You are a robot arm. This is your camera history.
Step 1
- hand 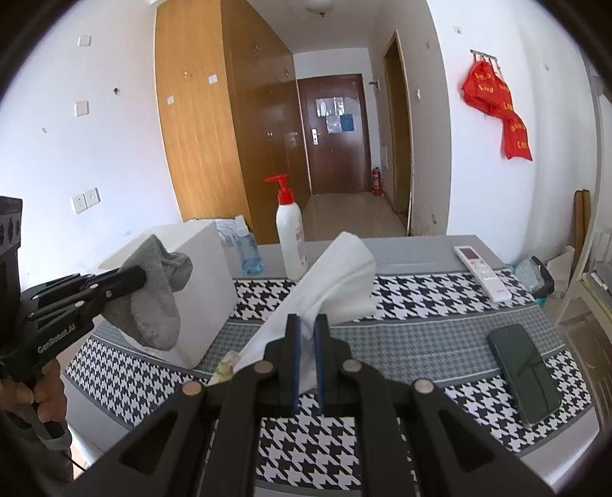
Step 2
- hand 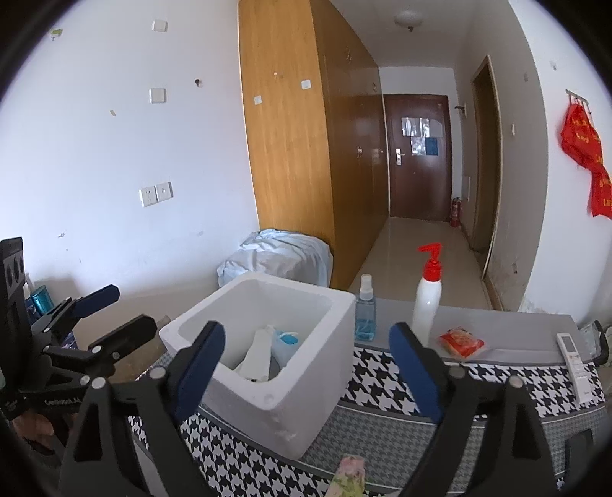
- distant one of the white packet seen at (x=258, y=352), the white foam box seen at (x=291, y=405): white packet
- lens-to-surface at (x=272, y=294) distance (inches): 13
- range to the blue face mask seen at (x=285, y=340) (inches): 11
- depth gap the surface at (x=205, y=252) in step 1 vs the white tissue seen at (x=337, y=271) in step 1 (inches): 8
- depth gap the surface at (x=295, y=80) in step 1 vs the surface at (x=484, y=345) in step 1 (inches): 105
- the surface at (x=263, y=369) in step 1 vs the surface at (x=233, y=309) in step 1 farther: surface at (x=233, y=309) in step 1
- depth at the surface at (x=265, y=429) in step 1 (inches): 8
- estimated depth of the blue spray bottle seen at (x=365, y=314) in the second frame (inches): 15
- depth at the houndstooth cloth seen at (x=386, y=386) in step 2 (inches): 12
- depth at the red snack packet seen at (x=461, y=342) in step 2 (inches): 13
